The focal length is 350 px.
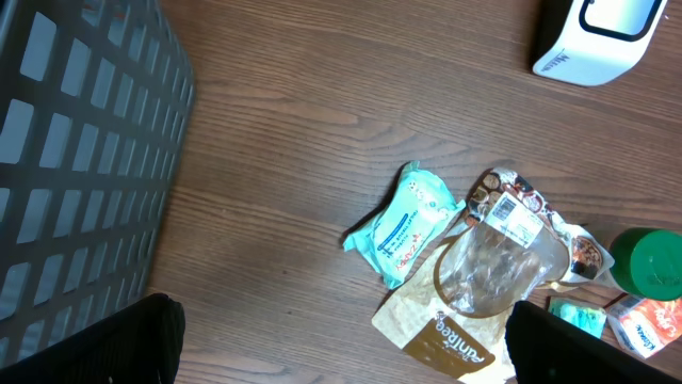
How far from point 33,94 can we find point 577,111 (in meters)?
0.484

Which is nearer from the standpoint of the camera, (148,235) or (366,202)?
(148,235)

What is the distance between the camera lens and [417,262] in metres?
0.384

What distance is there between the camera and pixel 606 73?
36.7 centimetres

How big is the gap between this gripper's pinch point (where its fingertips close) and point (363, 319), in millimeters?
306

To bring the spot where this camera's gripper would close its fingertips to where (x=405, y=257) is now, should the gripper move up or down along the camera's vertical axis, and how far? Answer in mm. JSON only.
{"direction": "down", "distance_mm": 33}

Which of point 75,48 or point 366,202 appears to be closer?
point 75,48

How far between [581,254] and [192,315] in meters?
0.406

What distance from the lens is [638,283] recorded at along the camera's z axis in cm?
31.4

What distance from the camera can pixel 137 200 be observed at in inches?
10.84

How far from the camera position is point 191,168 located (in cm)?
37.4

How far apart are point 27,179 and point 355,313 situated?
0.310 m

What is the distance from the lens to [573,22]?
33.7 centimetres

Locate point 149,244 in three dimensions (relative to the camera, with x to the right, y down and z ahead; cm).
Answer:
(-18.8, 5.1, 33.6)

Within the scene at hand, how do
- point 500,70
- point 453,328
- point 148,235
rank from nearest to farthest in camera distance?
point 148,235
point 453,328
point 500,70

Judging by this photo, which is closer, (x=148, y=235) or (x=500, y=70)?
(x=148, y=235)

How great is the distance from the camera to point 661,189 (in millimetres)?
407

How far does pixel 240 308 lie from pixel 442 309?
215mm

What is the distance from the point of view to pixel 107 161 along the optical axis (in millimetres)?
210

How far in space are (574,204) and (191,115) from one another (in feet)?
1.466

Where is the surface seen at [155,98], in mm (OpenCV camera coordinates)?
(-142, -72, 261)

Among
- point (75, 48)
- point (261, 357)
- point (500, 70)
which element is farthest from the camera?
point (500, 70)

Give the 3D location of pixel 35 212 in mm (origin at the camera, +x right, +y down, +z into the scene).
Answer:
(-140, 9, 156)

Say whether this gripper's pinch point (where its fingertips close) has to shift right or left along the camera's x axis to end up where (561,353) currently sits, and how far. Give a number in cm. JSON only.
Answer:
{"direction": "right", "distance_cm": 4.8}

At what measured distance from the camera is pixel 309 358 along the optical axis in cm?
37.7

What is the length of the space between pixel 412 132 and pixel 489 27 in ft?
0.511

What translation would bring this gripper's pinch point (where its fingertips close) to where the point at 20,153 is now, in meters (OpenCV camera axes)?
(-0.129, -0.050, 0.044)
